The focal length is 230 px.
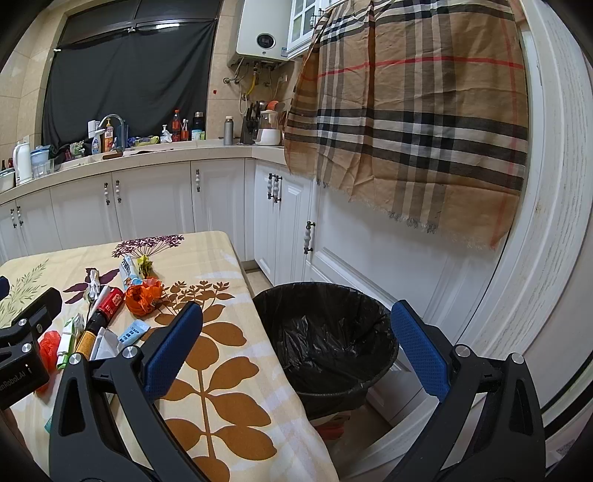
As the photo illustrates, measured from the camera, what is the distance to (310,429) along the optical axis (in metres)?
0.144

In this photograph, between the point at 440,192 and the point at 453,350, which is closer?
the point at 453,350

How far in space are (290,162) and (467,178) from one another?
478mm

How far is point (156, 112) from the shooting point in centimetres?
124.7

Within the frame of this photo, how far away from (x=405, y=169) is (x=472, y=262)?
8.30 inches

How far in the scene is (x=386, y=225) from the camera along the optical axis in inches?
19.50

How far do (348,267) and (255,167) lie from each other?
0.812 m

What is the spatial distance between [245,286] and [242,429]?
21.1cm

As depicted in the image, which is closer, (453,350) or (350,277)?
(453,350)

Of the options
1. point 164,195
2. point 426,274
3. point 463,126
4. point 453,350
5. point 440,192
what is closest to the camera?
point 453,350

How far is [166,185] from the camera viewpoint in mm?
1004

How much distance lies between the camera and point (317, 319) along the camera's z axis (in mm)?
471

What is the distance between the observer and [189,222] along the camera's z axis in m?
1.147

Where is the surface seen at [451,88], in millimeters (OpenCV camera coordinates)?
(248, -241, 243)

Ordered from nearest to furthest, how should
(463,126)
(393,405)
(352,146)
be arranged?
(463,126) → (352,146) → (393,405)

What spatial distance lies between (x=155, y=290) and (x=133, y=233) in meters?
1.020

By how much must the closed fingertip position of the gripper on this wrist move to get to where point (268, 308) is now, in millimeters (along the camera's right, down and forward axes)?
(-59, 102, 312)

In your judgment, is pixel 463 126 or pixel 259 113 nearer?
pixel 463 126

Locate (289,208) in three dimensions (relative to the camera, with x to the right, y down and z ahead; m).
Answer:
(-0.031, -0.123, 0.905)

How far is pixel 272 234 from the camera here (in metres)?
1.100

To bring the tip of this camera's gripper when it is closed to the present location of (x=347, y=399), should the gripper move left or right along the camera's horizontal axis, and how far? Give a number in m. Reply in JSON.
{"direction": "right", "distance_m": 0.069}

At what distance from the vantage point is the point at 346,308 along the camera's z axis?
460 mm

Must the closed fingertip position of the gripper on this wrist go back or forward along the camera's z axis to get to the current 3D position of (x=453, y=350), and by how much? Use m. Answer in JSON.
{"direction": "back", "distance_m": 0.067}

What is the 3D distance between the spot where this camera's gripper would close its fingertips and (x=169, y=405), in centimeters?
16.7

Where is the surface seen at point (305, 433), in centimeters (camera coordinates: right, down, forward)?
(0.6, 16.2, 13.9)

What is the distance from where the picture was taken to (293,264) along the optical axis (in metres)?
0.939

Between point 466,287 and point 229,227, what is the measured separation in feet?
3.902
